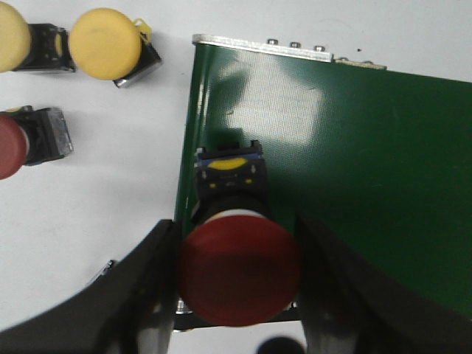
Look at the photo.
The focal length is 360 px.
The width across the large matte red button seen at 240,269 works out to 37 millimeters.
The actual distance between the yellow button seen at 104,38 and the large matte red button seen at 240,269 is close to 152 millimeters.
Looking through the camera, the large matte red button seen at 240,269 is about 105 millimeters away.
